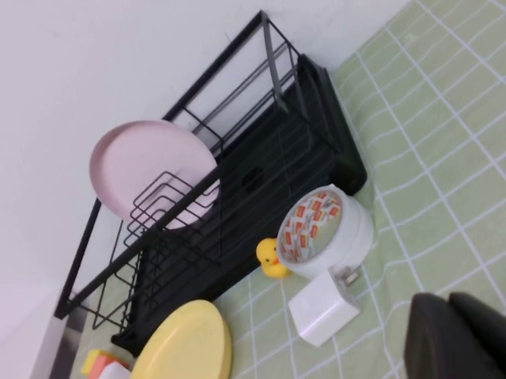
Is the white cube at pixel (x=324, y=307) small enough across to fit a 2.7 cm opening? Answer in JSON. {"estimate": false}
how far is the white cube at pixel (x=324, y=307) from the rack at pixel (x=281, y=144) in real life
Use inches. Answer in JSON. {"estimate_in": 10.1}
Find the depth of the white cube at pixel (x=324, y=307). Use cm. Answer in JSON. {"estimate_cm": 38.1}
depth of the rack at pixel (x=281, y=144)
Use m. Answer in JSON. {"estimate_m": 0.586}
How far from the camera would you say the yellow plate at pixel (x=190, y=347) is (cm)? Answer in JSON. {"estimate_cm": 54.4}
